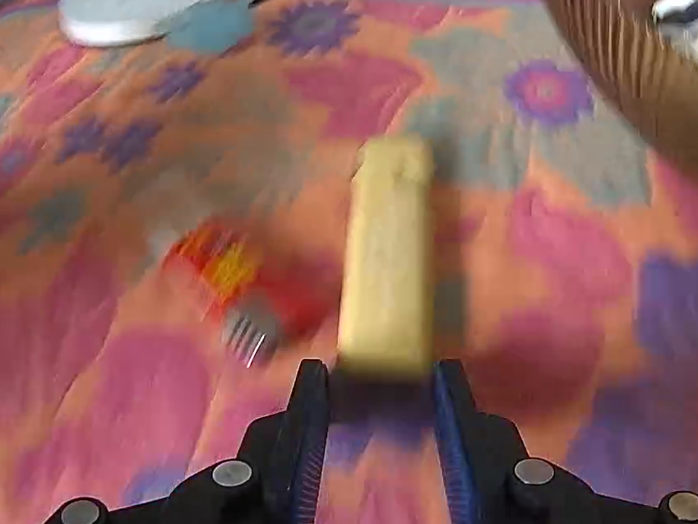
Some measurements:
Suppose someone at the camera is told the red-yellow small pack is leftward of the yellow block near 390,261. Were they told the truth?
yes
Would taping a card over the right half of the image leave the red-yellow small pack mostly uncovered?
yes
